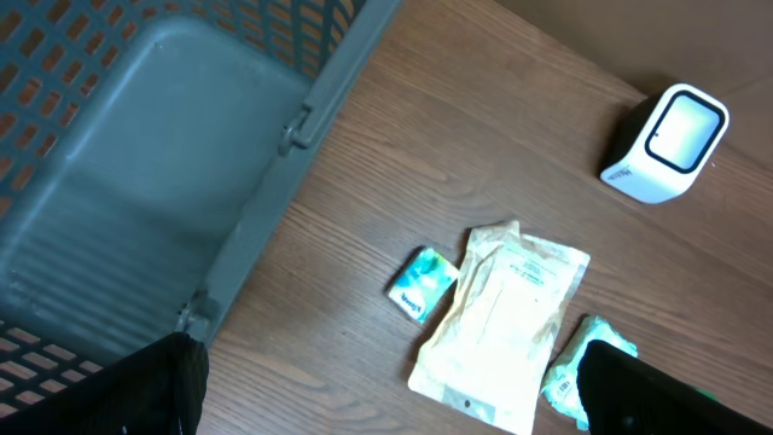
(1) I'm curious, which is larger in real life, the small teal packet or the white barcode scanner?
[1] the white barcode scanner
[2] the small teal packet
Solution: 1
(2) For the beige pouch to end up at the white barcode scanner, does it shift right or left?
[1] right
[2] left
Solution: 1
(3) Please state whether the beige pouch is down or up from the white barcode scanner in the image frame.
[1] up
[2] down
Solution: 2
